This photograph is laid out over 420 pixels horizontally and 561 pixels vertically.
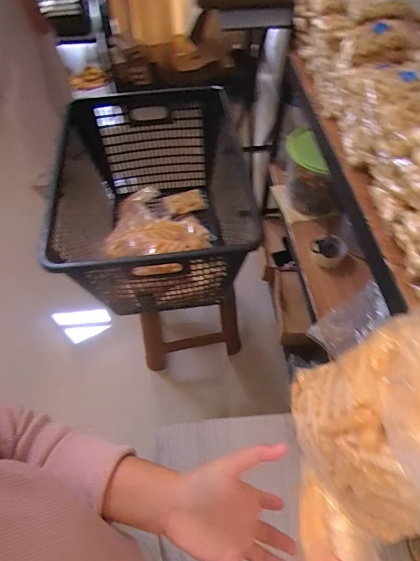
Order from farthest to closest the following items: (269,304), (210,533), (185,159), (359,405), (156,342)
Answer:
1. (269,304)
2. (156,342)
3. (185,159)
4. (359,405)
5. (210,533)

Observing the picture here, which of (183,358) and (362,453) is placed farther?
(183,358)

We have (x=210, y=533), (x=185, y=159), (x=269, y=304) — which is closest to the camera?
(x=210, y=533)

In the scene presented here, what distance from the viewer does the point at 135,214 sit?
1.001 m

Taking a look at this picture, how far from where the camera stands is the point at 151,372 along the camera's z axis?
1.400m

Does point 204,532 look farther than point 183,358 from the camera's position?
No

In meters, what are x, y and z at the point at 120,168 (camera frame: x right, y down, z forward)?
(-0.288, -0.358, 1.139)

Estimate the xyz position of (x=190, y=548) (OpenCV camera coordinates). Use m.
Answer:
(-0.016, 0.217, 0.288)

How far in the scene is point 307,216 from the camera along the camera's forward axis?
3.724ft

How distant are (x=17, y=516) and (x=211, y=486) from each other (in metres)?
0.146

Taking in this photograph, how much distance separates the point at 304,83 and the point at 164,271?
63.4 centimetres

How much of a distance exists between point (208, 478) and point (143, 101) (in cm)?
104.0

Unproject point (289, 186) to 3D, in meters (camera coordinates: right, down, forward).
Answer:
(0.250, -0.295, 1.119)

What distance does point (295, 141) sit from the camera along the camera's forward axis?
3.432 ft

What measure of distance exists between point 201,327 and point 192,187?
0.483 meters

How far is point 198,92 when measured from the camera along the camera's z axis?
1.069m

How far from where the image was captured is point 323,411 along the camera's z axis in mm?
404

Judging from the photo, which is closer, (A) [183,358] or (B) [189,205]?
(B) [189,205]

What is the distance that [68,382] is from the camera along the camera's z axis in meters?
1.407

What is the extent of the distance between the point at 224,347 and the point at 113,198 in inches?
26.69

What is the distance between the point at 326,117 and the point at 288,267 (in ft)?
2.204

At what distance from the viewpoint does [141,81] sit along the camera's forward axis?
8.208 feet

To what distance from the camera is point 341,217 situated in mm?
1093
